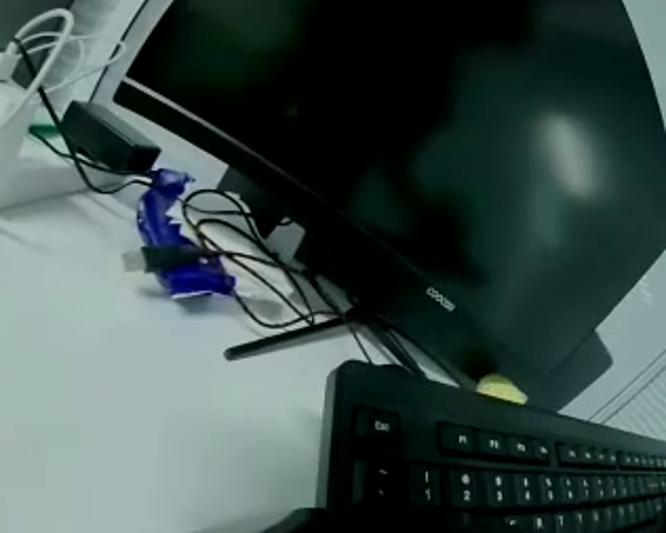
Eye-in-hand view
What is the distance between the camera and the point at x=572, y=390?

The camera is 0.559 m from the point at x=572, y=390.

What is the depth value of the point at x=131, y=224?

Somewhere near 0.285 m.

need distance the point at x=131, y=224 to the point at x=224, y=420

The distance is about 0.212 m.

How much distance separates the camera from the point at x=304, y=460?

The depth is 0.178 m.

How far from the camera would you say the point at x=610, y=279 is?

The camera is 0.366 m from the point at x=610, y=279.

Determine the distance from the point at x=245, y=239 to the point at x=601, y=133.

I get 0.378 m.

